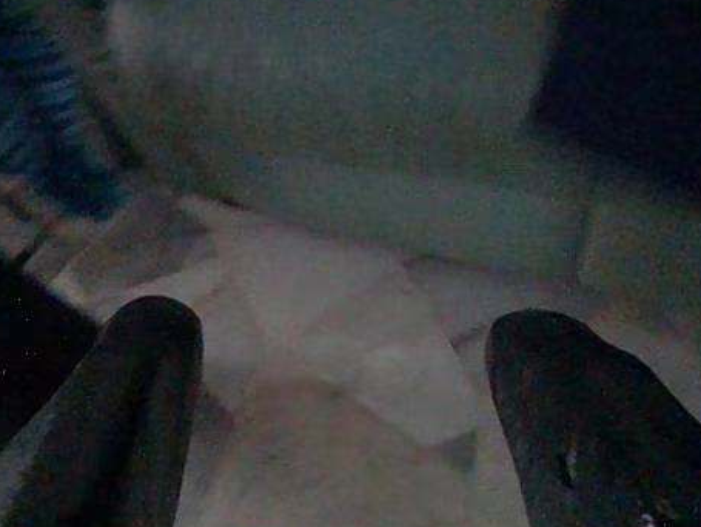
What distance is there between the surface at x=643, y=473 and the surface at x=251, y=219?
Around 95.5 cm
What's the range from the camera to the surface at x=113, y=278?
Around 98.2 cm
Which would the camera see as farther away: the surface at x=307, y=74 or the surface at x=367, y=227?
The surface at x=367, y=227
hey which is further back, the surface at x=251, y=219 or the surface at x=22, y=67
The surface at x=251, y=219
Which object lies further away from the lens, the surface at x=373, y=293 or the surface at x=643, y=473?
The surface at x=373, y=293
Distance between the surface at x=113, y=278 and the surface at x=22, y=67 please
Around 55.2 cm
